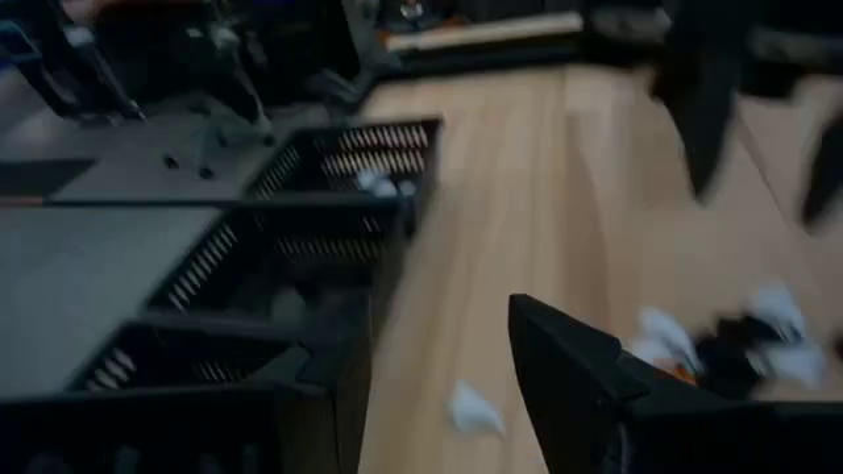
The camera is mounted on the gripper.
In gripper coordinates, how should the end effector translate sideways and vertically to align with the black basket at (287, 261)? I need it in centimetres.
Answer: left by 12.3 centimetres, down by 8.0 centimetres
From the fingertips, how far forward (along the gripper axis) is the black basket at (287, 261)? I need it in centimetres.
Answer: 22.7 centimetres
